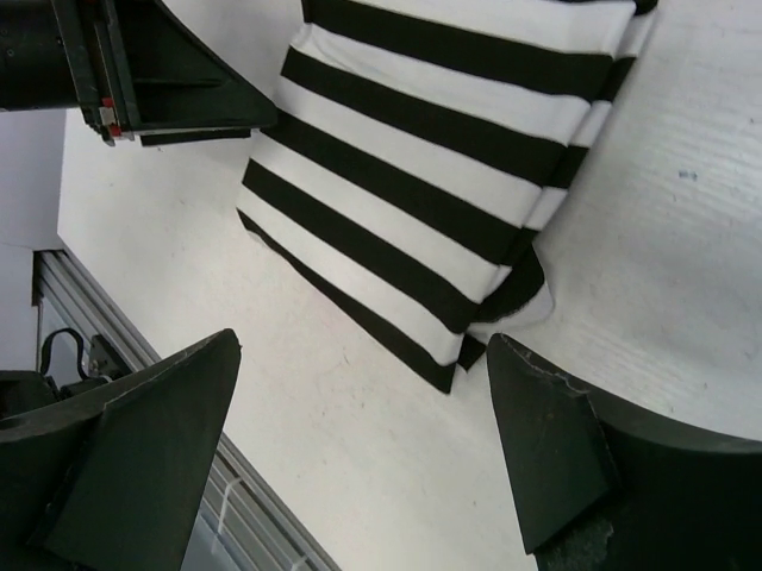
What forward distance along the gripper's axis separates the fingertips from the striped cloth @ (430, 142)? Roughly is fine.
14 cm

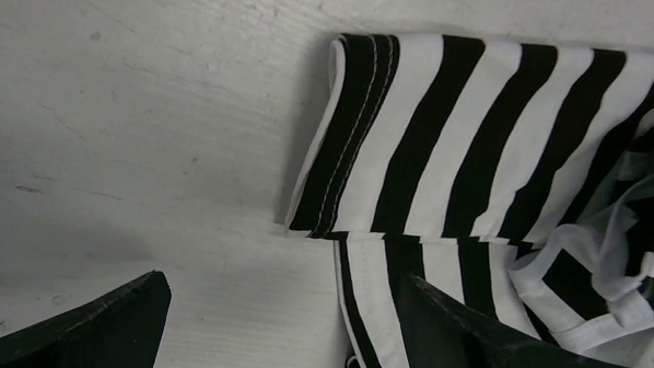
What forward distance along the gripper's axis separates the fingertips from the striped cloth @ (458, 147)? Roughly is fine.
6 cm

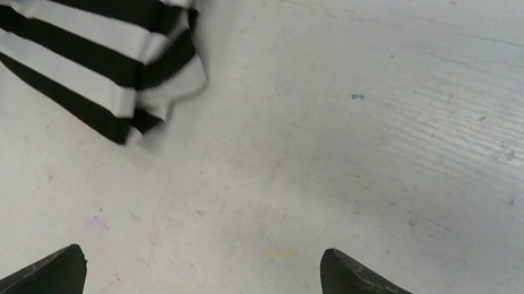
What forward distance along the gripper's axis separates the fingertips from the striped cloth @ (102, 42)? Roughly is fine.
22 cm

